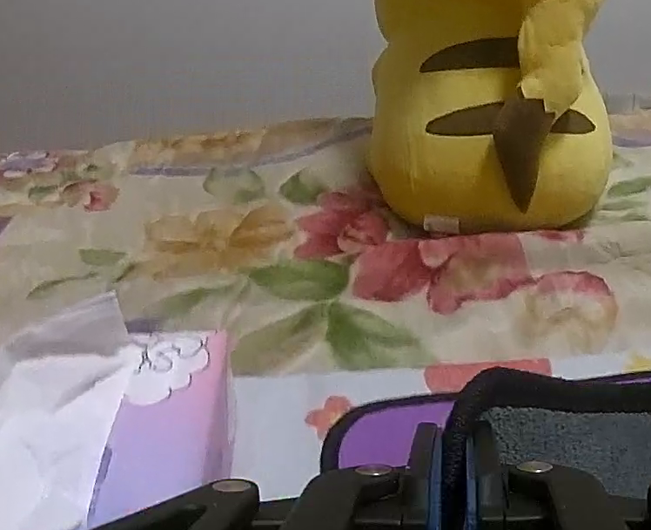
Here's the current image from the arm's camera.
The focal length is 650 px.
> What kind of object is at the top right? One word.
Plushie
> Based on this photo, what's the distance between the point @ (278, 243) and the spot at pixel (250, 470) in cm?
29.7 centimetres
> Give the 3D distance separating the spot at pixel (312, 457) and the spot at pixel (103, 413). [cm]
11.2 centimetres
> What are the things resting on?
Floral-patterned fabric
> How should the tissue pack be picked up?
Grip the pack gently by its sides, avoiding the loose tissue sticking out.
